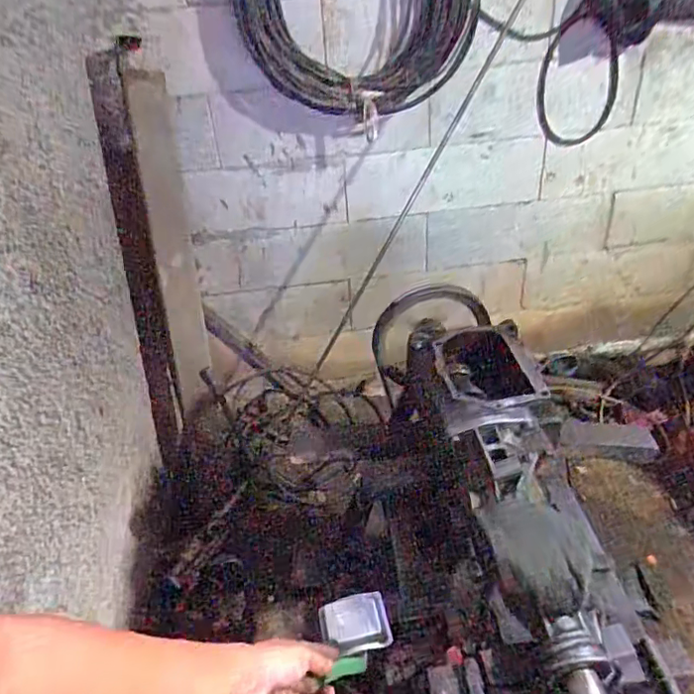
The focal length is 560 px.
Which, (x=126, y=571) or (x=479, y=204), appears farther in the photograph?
(x=479, y=204)

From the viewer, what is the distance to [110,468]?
4.196 feet

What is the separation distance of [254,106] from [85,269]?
0.533 m

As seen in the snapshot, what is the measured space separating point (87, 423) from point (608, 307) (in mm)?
1617

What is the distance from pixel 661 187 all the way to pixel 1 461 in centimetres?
181.6

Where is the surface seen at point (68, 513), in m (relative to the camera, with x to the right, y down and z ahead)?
(-0.549, 0.328, 1.103)

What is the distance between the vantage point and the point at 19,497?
3.074 feet

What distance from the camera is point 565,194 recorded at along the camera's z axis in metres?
1.641

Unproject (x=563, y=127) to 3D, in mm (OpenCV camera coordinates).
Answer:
(592, -601, 1517)

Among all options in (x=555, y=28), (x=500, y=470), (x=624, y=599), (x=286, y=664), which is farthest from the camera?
(x=555, y=28)

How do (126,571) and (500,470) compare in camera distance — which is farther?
(126,571)

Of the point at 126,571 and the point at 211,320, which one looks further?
the point at 211,320

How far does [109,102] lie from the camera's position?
143.4 cm

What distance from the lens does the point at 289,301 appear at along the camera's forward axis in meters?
1.728

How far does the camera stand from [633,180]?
5.381 feet

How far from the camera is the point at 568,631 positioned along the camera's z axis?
0.601 meters

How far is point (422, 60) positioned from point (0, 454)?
1153 millimetres

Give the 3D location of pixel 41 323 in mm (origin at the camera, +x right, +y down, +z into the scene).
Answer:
(-576, -44, 1044)

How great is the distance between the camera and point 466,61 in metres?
1.320

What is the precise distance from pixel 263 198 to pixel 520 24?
0.752 meters

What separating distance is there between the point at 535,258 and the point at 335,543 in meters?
1.059

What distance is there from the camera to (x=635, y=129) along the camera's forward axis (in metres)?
1.561

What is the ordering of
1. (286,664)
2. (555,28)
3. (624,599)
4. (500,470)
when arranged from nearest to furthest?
(286,664) < (500,470) < (624,599) < (555,28)
